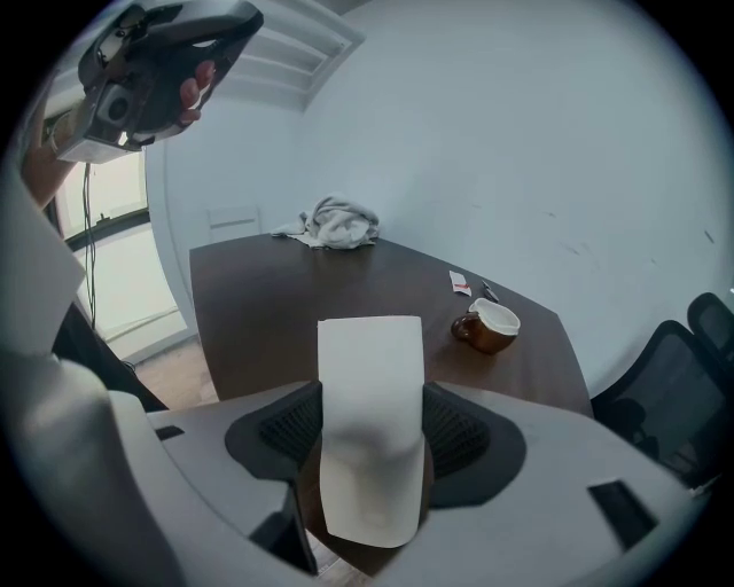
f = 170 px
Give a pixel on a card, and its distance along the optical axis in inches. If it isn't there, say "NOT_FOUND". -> (369, 377), 3.4 inches
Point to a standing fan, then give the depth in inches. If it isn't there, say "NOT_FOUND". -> NOT_FOUND
